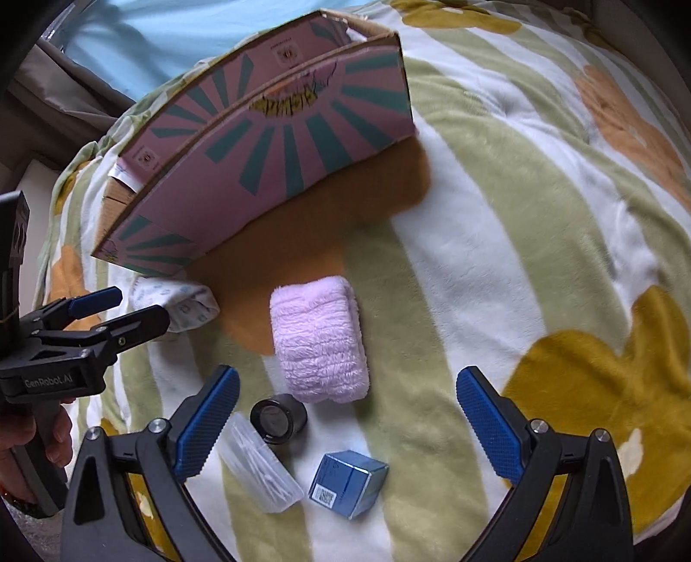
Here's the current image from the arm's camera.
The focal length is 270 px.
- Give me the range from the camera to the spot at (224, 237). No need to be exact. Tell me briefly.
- Roughly 23 centimeters from the viewpoint.
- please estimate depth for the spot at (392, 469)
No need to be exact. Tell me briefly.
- Maybe 15 centimeters.
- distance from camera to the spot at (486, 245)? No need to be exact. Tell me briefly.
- I'd estimate 15 centimeters.
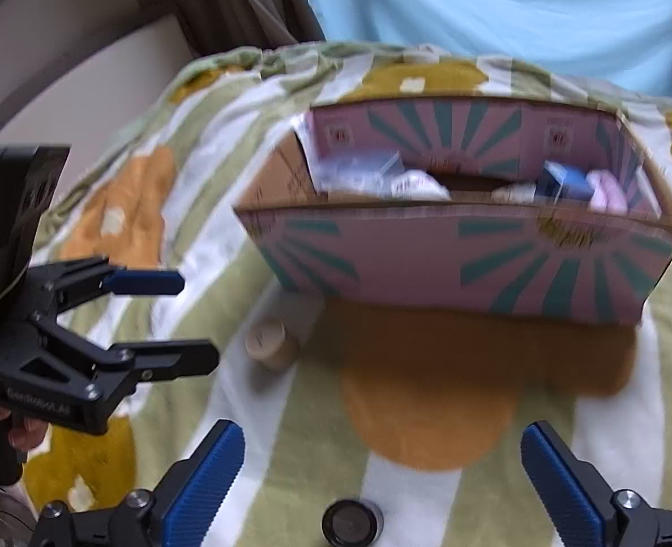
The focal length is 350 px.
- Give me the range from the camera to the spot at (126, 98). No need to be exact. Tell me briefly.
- Roughly 68 centimeters from the viewpoint.
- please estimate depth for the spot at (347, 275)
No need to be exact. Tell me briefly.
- Maybe 27 centimeters.
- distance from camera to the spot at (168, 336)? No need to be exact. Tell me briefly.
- I'd estimate 31 centimeters.
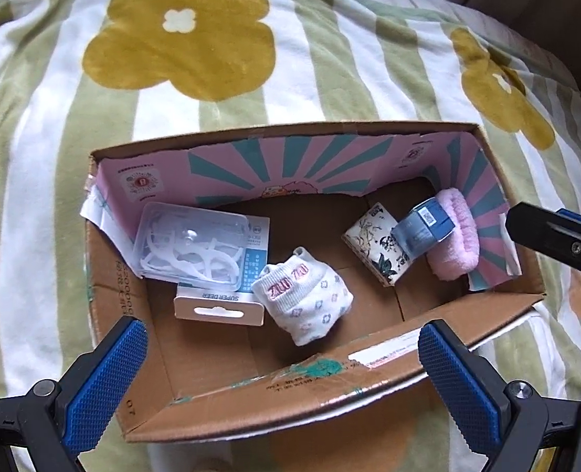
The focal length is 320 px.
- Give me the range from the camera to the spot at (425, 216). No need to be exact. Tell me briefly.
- Roughly 25 centimeters from the viewpoint.
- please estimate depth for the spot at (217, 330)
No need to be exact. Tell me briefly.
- Maybe 25 centimeters.
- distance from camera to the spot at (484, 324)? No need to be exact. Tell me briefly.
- I'd estimate 20 centimeters.
